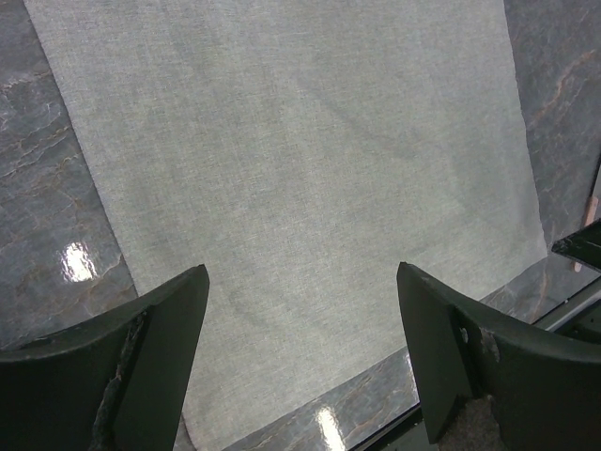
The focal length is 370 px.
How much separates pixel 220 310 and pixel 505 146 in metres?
0.40

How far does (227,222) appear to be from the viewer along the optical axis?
32.6 cm

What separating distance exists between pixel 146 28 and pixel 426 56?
0.29 m

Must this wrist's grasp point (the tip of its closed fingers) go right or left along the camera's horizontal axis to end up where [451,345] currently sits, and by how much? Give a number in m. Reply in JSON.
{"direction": "right", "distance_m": 0.039}

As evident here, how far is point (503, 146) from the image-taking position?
0.47m

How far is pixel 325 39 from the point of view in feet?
1.16

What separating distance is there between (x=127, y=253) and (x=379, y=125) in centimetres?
27.2

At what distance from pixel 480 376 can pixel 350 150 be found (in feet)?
1.03

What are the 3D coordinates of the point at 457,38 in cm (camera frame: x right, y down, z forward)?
(17.8, -22.0, 42.6)

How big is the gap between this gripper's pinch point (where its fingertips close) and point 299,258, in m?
0.21

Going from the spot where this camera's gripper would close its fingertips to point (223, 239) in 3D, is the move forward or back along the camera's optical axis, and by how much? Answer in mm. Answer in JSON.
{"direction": "forward", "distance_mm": 176}

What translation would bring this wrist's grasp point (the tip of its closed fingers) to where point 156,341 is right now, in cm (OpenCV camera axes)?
(-3.8, 1.2, -5.2)

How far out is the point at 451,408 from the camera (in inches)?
3.74

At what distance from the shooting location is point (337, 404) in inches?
15.16

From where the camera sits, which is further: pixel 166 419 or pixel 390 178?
pixel 390 178

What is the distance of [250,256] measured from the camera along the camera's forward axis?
33.6 centimetres

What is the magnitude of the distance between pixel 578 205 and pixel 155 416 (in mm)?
635

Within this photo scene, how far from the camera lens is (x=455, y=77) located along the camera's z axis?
427 mm

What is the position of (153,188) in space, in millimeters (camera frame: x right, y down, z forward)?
(-124, -32, 299)

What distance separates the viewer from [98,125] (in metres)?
0.28

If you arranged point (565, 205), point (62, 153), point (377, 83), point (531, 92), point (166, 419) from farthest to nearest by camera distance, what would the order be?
point (565, 205) > point (531, 92) > point (377, 83) > point (62, 153) > point (166, 419)

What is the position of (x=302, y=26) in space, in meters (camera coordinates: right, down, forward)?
(-0.003, -0.189, 0.345)

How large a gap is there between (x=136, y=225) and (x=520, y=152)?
0.47 metres

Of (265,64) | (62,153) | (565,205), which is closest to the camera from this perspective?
(62,153)

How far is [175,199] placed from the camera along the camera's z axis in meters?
0.31

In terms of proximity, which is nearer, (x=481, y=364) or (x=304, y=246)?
(x=481, y=364)

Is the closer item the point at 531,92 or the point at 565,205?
the point at 531,92
